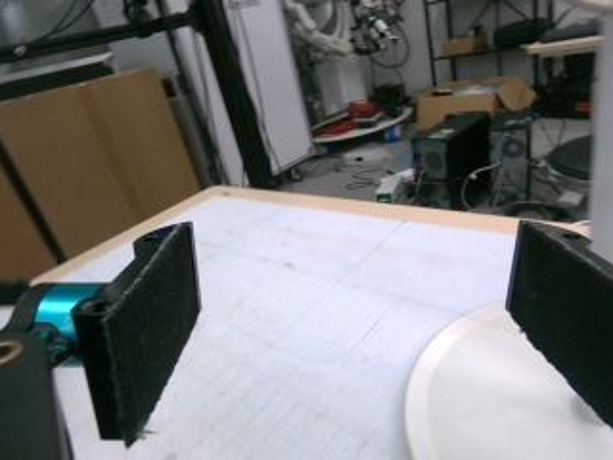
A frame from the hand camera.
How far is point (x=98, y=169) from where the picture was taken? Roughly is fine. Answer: Somewhere near 68 in.
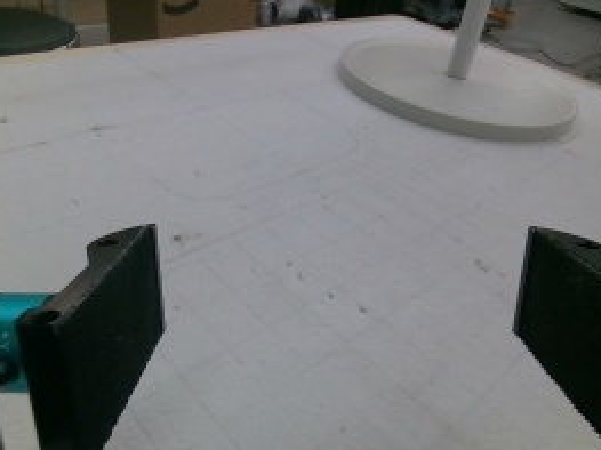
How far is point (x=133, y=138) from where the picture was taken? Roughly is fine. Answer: Somewhere near 12 in.
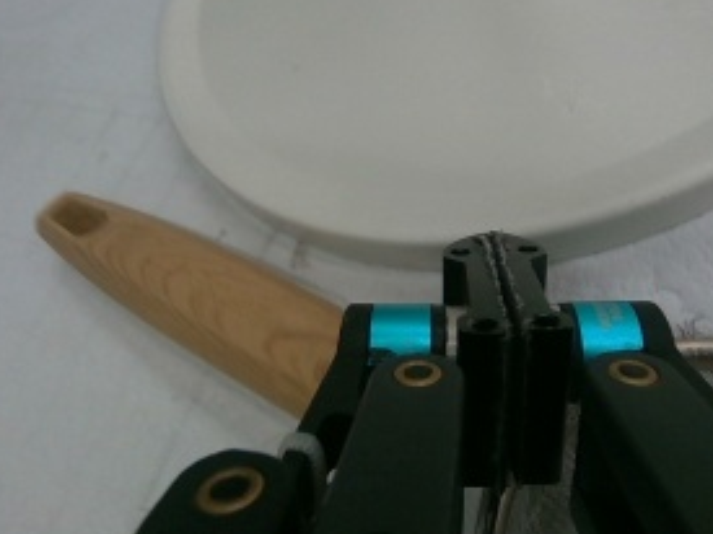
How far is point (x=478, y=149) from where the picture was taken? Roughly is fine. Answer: Somewhere near 5 in.
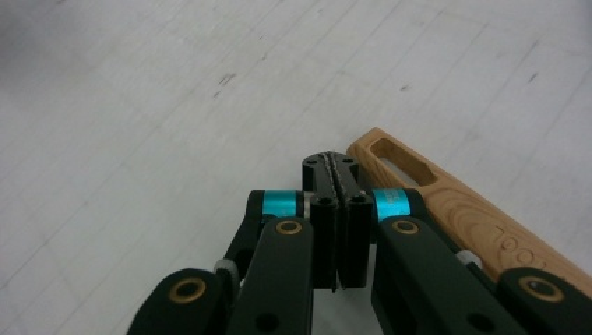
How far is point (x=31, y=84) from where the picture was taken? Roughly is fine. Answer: Somewhere near 8 in.
